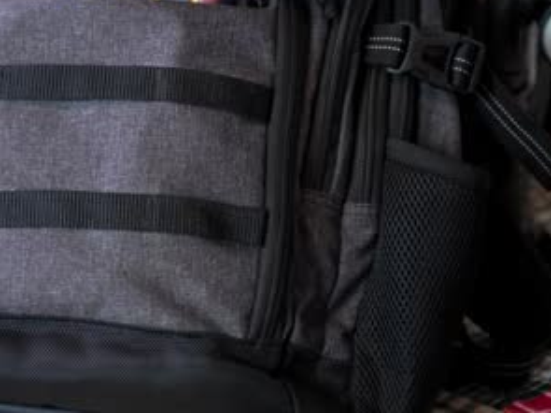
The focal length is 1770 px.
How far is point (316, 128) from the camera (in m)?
1.073
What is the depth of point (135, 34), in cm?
106.3
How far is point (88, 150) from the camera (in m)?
1.048
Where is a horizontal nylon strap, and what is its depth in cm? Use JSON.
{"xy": [83, 213], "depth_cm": 103.7}
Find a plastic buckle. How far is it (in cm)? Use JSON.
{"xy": [441, 58], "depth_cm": 107.1}
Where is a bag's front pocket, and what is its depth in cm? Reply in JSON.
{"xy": [90, 161], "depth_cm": 104.5}
